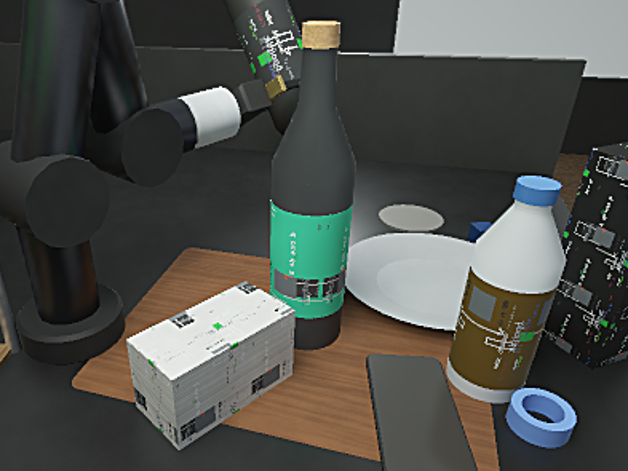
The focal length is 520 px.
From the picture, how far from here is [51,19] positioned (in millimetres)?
389

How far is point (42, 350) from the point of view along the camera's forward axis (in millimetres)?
463

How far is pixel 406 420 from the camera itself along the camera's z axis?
44.1cm

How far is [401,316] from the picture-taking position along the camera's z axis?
560 millimetres

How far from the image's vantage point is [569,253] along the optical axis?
532 millimetres

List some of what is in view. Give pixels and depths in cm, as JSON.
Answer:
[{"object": "bottle", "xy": [508, 296], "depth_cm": 43.1}, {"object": "plate", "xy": [411, 277], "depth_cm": 65.9}]

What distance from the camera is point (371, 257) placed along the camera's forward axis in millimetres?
683

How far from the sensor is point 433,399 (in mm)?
465

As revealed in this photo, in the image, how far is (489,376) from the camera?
468mm
